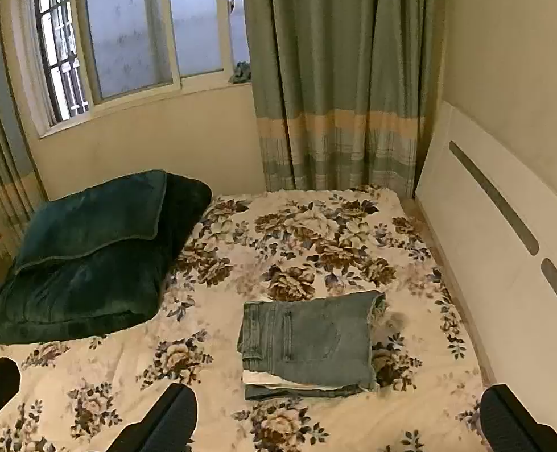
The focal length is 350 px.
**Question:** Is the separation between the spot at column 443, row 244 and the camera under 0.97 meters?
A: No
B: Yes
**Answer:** A

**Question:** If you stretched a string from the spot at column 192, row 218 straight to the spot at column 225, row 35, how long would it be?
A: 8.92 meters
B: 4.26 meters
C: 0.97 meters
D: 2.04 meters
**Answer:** C

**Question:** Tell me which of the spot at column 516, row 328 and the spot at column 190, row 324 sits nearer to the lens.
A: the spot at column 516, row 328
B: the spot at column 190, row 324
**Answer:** A

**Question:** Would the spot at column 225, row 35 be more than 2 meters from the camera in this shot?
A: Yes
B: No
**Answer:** B

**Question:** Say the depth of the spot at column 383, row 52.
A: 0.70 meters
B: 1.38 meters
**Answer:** B

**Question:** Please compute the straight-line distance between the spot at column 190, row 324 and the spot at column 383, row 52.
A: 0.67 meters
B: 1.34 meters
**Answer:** B

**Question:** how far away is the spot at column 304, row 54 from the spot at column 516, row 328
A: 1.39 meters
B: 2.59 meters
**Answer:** A

